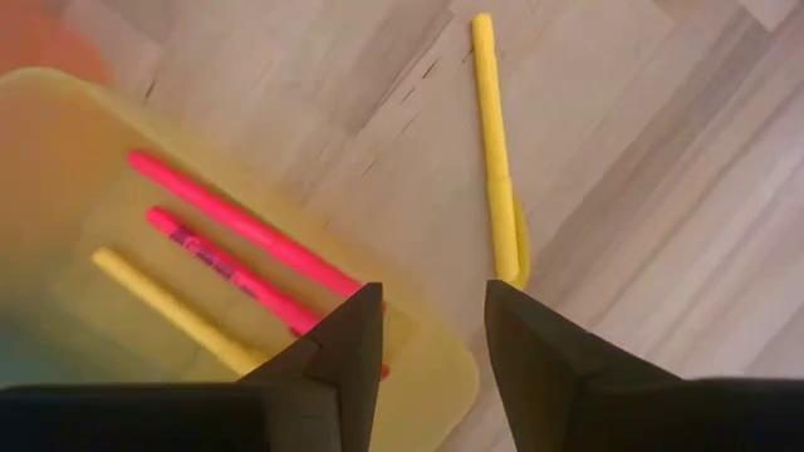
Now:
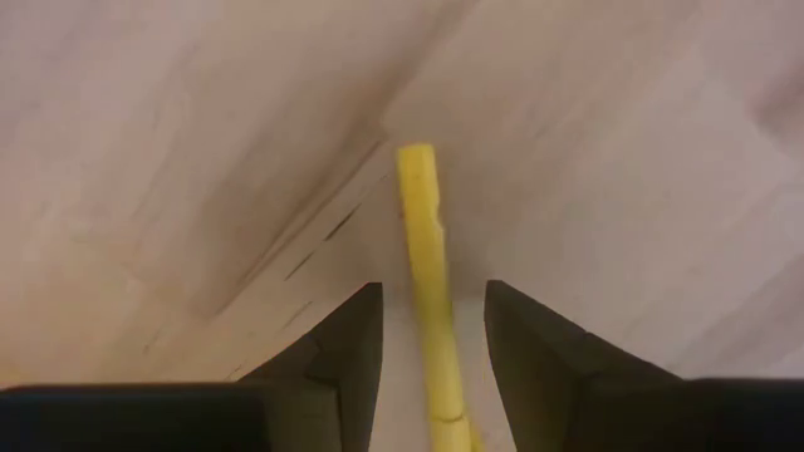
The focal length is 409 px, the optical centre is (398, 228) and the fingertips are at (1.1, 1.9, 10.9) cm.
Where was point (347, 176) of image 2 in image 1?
[434, 38]
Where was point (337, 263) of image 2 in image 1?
[429, 94]
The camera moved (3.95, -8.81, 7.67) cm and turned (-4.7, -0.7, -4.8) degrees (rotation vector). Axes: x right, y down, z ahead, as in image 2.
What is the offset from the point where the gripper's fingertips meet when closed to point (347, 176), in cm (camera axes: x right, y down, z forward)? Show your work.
Same point in image 1: (434, 38)
Lens distortion: small
With the camera's turn undone = (434, 38) rotated by (4.7, 0.7, 4.8) degrees = (459, -1)
Disparity in y = -1 − 176 = -177 px
Pixels from centre = -1 − 228 = -229 px
Depth = (focal length × move down − pixels from centre × move ahead) ÷ disparity = (409 × (-8.81) − (-229) × 7.67) ÷ (-177) = (-3603.29 − (-1756.43)) ÷ (-177) = -1846.86 ÷ (-177) = 10.4 cm
Right of the camera = (x − centre x) × depth ÷ focal length = (347 − 398) × 10.4 ÷ 409 = -1.3 cm
Down from the camera = (y − centre y) × depth ÷ focal length = (176 − 228) × 10.4 ÷ 409 = -1.3 cm
From the fingertips = (right, down, depth) − fingertips = (-1.3, -1.3, 10.4) − (1.1, 1.9, 10.9) = (-2.4, -3.2, -0.5) cm
If I closed now, would that point be between the fingertips? no
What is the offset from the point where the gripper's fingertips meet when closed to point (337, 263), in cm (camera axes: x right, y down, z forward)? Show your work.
Same point in image 1: (429, 94)
Lens distortion: small
With the camera's turn undone = (429, 94) rotated by (4.7, 0.7, 4.8) degrees = (448, 59)
Disparity in y = 59 − 263 = -204 px
Pixels from centre = 59 − 228 = -169 px
Depth = (focal length × move down − pixels from centre × move ahead) ÷ disparity = (409 × (-8.81) − (-169) × 7.67) ÷ (-204) = (-3603.29 − (-1296.23)) ÷ (-204) = -2307.06 ÷ (-204) = 11.3 cm
Right of the camera = (x − centre x) × depth ÷ focal length = (337 − 398) × 11.3 ÷ 409 = -1.7 cm
Down from the camera = (y − centre y) × depth ÷ focal length = (263 − 228) × 11.3 ÷ 409 = 1.0 cm
From the fingertips = (right, down, depth) − fingertips = (-1.7, 1.0, 11.3) − (1.1, 1.9, 10.9) = (-2.8, -0.9, 0.4) cm
If I closed now, would that point be between the fingertips? maybe
